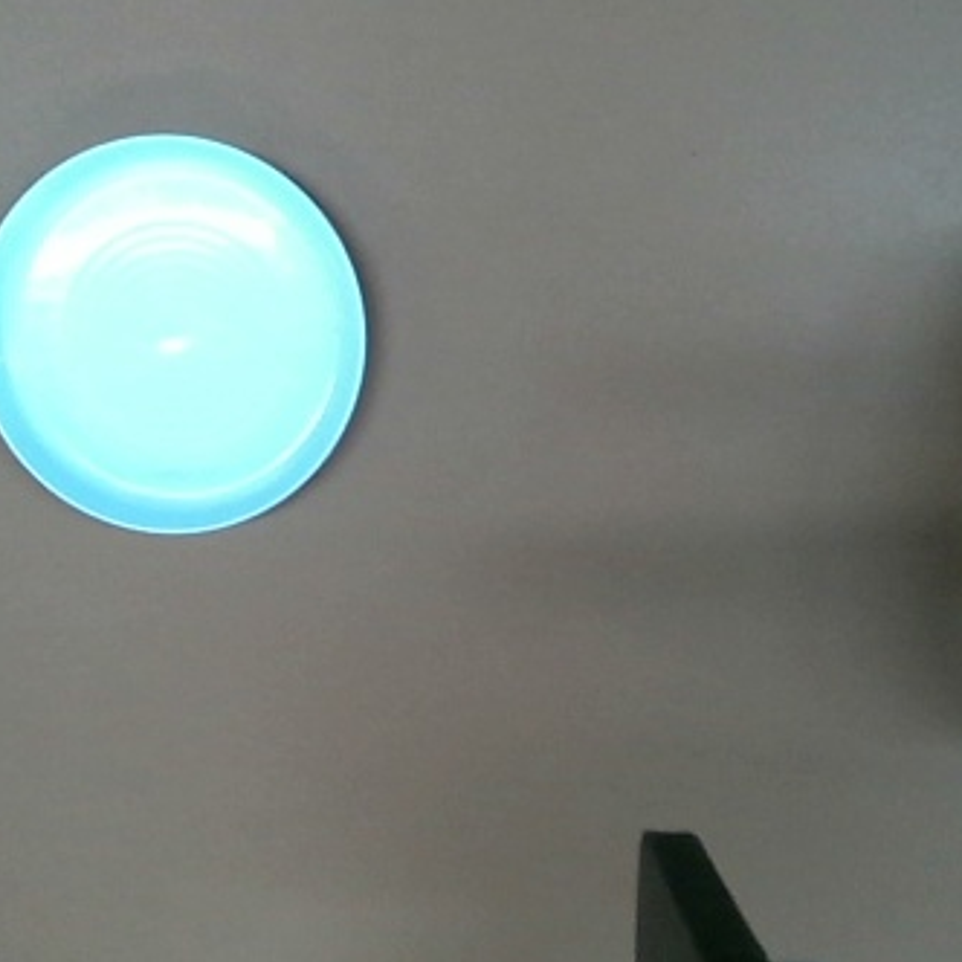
| the light blue plate located at x=169, y=334 offset left or right | 3.5 inches to the left |
| the light blue plate located at x=169, y=334 camera range | 21.0 inches |
